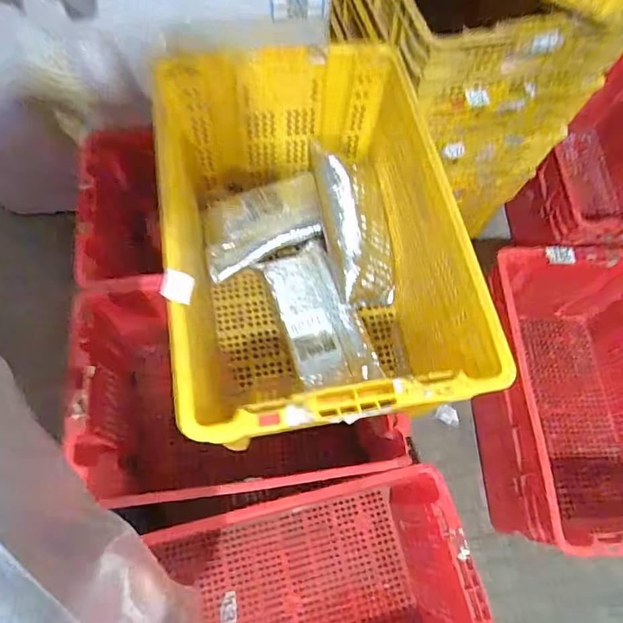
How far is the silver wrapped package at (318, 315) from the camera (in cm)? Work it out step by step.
Endpoints: (289, 254), (346, 385)
Real size ≈ 25.4 cm
Size in pixels = √((346 - 289)² + (385 - 254)²) = 143 px
Focal length ≈ 460 px
Depth = focal length · real size / size in pixels = 460 · 25.4 / 143 = 81.7 cm
